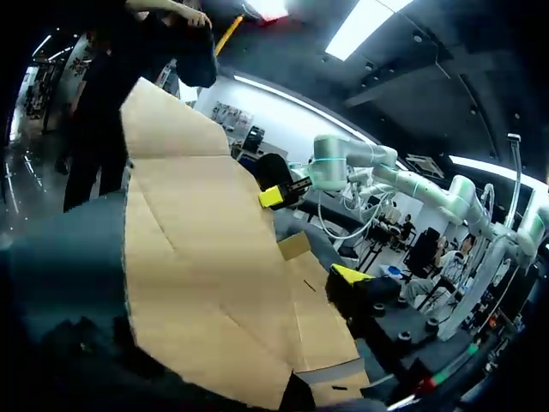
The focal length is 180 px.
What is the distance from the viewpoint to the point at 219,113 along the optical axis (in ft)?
14.203

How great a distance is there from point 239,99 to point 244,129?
89.3cm

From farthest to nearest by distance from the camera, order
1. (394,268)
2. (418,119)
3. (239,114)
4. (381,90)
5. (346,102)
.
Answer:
(239,114), (346,102), (418,119), (381,90), (394,268)

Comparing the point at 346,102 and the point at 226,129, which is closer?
the point at 346,102

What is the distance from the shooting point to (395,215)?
14.813 ft

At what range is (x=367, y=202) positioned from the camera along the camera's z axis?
2.076 m

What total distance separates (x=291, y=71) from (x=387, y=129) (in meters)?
3.140

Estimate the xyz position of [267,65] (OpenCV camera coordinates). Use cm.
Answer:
(-22.7, -349.6, 370.3)

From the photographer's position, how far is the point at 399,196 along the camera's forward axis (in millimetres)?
4864

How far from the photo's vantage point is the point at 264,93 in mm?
4259

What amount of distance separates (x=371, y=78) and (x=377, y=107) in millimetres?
1353

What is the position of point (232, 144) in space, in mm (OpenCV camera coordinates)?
(-1037, -1372, 4130)

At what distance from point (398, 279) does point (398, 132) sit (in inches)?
168.93

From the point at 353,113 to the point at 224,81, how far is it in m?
3.686

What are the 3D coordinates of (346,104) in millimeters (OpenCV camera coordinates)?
(1817, -2496, 3913)

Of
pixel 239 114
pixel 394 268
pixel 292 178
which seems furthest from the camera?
pixel 239 114

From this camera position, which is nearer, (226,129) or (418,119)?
(418,119)

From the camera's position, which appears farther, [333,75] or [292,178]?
[333,75]

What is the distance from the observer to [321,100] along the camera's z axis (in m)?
4.044

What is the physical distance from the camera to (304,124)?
449.7 centimetres

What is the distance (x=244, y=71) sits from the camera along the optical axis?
146.63 inches

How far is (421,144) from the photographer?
3876 millimetres

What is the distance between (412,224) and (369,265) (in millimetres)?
4210
